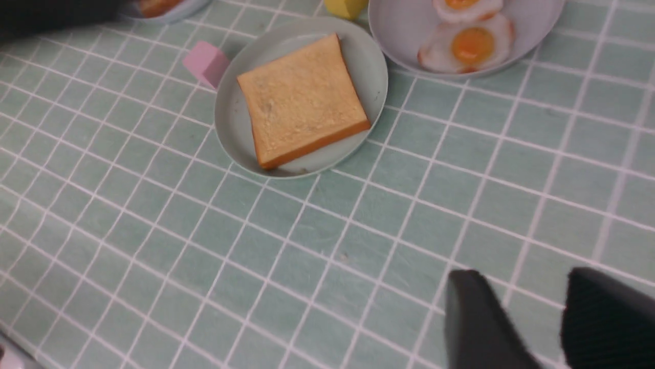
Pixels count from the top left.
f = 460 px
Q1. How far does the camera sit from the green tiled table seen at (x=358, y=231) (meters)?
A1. 0.420 meters

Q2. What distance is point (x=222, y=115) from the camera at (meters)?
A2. 0.503 meters

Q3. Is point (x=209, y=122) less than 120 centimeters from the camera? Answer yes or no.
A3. Yes

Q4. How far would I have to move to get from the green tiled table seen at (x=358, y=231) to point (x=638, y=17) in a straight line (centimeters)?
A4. 31.8 centimeters

